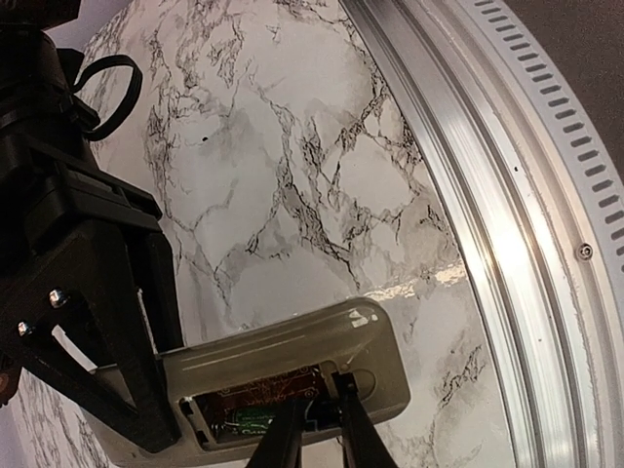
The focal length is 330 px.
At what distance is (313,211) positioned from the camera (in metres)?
0.22

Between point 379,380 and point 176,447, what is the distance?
78 millimetres

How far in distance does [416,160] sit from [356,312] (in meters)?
0.13

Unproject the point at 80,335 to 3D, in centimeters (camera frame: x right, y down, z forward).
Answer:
(-10.3, 4.1, 11.3)

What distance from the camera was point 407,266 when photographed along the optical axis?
19.2 centimetres

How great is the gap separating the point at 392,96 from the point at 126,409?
0.23 meters

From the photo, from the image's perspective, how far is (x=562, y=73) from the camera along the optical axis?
0.561ft

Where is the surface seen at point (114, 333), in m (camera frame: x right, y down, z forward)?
(-0.062, 0.028, 0.084)

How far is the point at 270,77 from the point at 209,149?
7.9cm

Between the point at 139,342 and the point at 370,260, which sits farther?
the point at 370,260

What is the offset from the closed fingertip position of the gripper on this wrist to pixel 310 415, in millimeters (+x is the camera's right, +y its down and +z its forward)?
(-4, 4, 5)

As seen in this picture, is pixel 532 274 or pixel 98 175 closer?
pixel 98 175

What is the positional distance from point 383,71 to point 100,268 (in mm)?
219

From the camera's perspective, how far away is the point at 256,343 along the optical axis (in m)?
0.10

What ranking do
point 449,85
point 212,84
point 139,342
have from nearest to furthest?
point 139,342 < point 449,85 < point 212,84

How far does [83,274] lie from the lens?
79 mm

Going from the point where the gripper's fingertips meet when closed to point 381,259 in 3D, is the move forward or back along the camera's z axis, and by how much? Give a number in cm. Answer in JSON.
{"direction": "forward", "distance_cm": 10.4}

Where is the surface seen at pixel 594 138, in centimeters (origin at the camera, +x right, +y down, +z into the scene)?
(18.5, -6.8, 15.9)

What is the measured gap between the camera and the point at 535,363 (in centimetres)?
15.6

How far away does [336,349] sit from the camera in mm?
99

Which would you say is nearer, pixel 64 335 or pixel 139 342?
pixel 139 342

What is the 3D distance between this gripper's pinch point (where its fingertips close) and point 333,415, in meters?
0.007

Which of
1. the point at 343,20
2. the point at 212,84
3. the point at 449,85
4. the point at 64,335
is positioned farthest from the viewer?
the point at 64,335

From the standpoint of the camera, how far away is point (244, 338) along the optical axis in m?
0.10

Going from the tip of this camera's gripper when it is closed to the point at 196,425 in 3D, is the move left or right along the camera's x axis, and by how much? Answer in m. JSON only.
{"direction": "left", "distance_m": 0.044}

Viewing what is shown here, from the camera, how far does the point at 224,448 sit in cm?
9.8

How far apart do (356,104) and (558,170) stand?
5.69 inches
